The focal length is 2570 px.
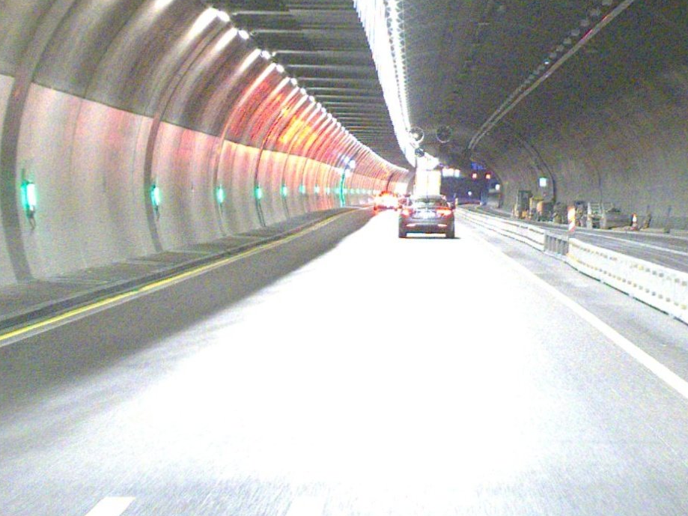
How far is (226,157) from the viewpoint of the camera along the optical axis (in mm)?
72859

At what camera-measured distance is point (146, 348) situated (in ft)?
79.3

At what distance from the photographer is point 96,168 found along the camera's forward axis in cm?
4562

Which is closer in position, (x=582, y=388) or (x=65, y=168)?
(x=582, y=388)

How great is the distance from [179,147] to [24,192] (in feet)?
72.2

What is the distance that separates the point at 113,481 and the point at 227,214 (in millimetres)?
59481

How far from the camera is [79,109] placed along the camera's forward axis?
42637 mm

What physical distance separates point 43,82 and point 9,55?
326 cm

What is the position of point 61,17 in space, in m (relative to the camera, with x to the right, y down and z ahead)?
(-4.07, -3.45, 37.19)

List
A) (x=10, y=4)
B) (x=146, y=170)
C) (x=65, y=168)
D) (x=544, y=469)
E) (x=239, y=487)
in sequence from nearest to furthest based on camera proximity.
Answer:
(x=239, y=487)
(x=544, y=469)
(x=10, y=4)
(x=65, y=168)
(x=146, y=170)

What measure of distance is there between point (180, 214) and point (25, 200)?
72.0 feet

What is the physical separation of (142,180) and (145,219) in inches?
41.1

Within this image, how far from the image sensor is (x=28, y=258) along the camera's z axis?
37.0 m

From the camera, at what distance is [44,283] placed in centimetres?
3587

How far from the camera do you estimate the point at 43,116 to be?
3922cm

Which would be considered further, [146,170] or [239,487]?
[146,170]

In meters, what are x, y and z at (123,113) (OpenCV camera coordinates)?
(-4.14, -2.69, 48.31)

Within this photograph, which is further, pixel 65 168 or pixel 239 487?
pixel 65 168

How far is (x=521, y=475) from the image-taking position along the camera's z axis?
1381cm

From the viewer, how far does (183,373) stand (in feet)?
68.7

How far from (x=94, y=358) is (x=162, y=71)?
29182 millimetres

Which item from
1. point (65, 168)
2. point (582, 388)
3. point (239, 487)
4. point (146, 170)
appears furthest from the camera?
point (146, 170)

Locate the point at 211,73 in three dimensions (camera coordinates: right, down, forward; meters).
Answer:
(-3.10, -4.28, 60.19)
